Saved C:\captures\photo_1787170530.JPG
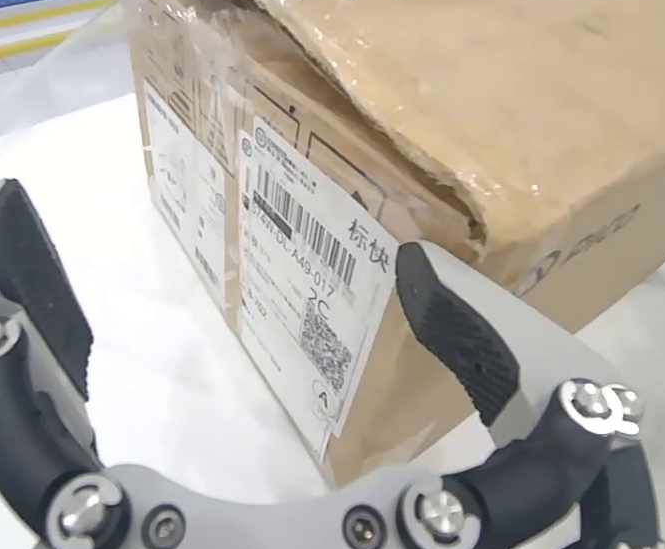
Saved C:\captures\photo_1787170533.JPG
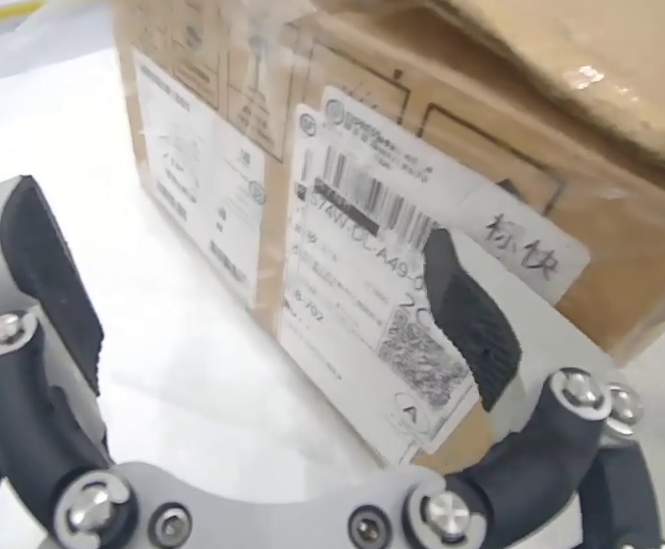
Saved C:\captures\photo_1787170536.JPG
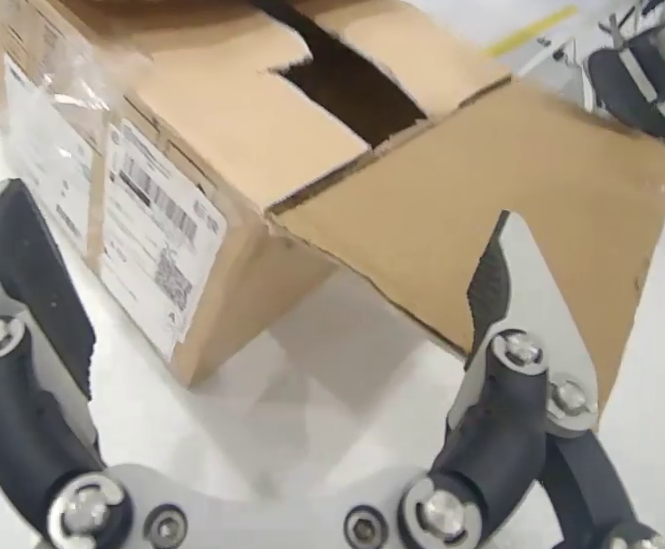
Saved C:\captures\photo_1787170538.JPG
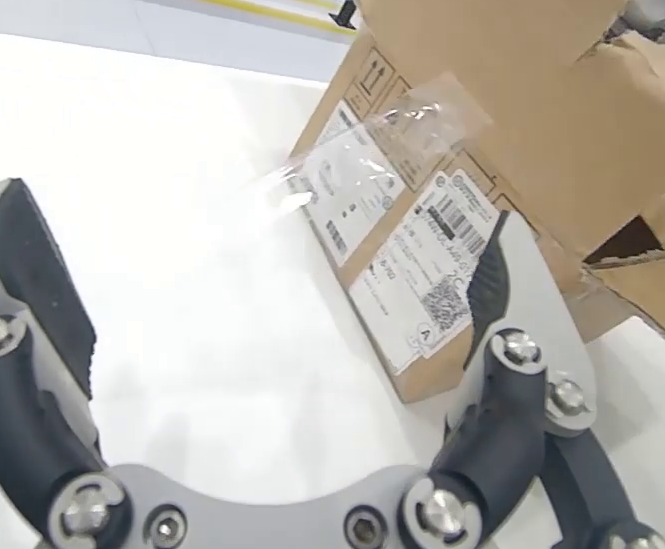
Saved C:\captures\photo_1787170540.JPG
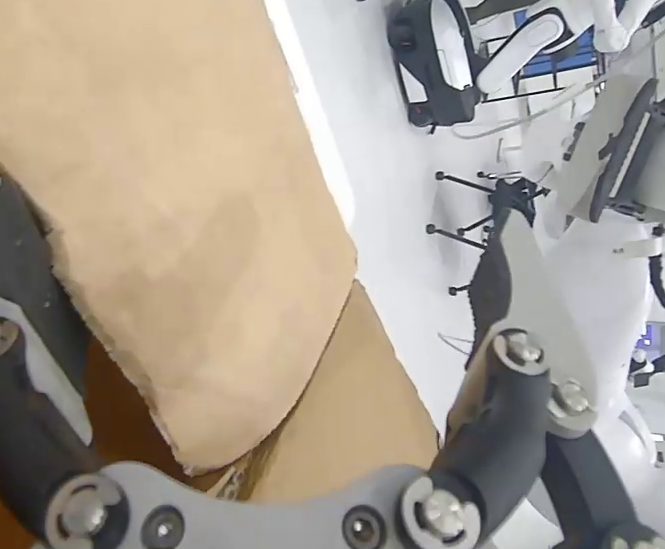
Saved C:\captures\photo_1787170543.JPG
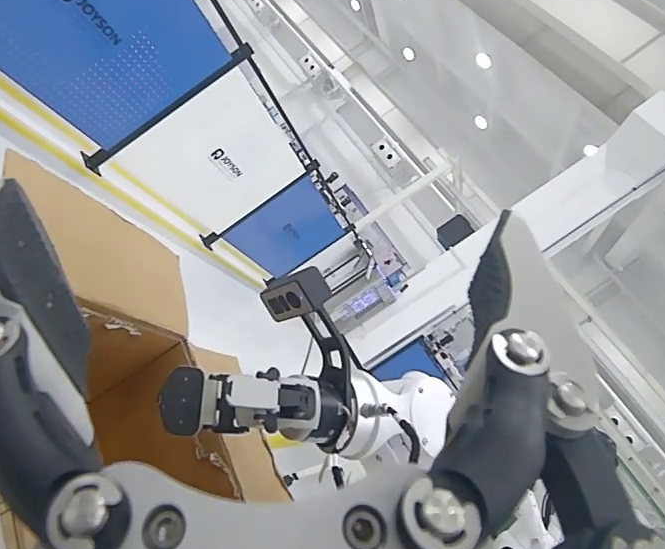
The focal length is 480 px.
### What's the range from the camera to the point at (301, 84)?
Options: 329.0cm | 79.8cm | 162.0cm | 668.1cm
668.1cm

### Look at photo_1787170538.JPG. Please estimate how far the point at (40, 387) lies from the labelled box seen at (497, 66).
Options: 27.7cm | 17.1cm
27.7cm

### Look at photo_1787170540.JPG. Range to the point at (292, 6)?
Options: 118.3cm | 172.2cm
172.2cm

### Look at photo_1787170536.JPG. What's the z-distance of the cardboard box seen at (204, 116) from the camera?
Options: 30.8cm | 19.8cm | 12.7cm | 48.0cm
19.8cm

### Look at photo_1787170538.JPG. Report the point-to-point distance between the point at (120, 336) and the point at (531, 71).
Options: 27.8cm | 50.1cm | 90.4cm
27.8cm

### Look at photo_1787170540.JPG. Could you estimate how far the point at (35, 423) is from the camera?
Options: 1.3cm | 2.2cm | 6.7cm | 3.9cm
6.7cm

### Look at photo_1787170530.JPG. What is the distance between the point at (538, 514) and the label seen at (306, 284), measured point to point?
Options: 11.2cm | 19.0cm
11.2cm

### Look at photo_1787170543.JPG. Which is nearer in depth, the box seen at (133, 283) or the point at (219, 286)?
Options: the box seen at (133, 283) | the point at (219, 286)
the box seen at (133, 283)

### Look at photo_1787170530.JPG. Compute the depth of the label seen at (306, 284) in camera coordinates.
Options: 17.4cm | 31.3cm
17.4cm

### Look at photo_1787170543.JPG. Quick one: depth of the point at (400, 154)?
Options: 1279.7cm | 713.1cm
713.1cm

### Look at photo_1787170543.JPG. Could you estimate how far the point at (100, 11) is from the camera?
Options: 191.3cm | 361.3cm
191.3cm

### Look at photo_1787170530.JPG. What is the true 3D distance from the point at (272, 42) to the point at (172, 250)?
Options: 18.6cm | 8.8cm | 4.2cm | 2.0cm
18.6cm

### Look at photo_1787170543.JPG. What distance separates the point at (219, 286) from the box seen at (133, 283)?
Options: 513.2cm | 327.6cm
327.6cm

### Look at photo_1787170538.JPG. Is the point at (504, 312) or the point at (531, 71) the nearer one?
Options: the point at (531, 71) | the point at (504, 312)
the point at (504, 312)

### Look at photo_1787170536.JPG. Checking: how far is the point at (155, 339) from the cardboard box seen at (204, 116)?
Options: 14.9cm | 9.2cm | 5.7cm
14.9cm

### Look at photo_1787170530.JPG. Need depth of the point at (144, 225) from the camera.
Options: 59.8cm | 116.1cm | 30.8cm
30.8cm

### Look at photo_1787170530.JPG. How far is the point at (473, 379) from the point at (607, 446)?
2.7cm.

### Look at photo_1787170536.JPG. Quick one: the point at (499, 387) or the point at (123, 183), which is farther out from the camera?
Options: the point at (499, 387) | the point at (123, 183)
the point at (123, 183)

